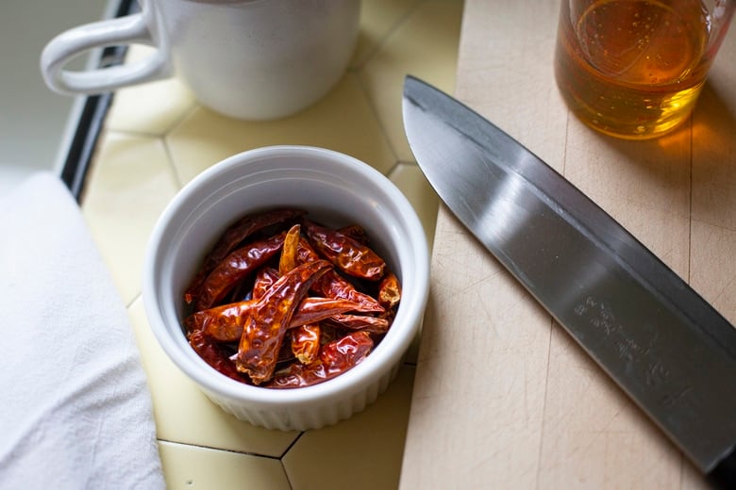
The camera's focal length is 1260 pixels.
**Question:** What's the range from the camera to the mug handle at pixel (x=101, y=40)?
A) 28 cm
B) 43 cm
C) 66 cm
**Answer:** B

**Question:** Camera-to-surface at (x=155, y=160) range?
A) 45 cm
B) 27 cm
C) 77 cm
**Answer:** A

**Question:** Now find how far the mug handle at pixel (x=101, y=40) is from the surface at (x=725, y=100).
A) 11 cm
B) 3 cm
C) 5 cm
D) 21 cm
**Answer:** D

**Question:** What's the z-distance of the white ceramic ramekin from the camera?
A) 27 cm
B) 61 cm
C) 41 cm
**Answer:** C

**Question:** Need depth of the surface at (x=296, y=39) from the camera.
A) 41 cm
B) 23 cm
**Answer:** A

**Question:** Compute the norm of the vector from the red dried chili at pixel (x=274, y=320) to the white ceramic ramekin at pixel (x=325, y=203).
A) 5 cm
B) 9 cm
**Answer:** A

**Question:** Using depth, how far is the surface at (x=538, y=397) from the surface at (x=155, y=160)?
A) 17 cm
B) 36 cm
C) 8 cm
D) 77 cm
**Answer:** A

